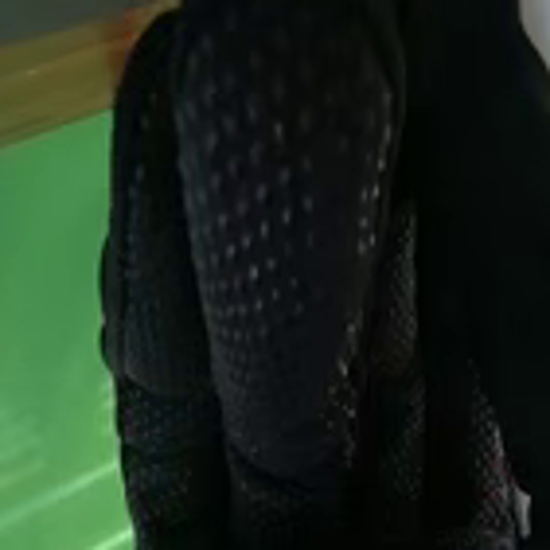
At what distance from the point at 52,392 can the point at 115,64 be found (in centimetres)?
99.7

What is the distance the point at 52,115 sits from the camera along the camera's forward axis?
34.7cm

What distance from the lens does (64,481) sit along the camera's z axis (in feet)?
3.859

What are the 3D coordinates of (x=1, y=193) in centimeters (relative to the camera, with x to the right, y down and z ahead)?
(-66.3, -11.2, 113.7)

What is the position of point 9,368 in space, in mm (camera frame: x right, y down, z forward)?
(-654, 131, 1152)

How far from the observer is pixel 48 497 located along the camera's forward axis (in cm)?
117.2

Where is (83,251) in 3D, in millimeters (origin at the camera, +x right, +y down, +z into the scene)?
(-478, -33, 1157)

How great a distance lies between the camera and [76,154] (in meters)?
1.143

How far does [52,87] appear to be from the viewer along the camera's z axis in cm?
30.8

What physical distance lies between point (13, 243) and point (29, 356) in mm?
162

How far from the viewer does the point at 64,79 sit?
0.304 meters

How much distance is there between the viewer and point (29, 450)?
1.162m

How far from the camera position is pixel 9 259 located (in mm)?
1144

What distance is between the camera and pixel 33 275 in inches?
45.28
